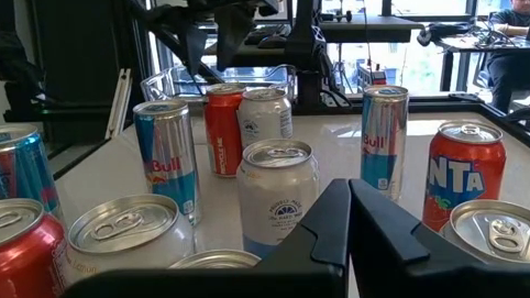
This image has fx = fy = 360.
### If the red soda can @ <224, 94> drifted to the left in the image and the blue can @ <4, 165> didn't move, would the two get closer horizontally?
Yes

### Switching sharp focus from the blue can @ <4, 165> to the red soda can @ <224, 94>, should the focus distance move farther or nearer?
Farther

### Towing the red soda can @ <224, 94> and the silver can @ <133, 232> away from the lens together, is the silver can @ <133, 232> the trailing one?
Yes

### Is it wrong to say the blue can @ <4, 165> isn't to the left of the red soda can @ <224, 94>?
Yes

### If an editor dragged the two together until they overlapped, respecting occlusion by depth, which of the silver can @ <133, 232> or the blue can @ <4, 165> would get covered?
The blue can

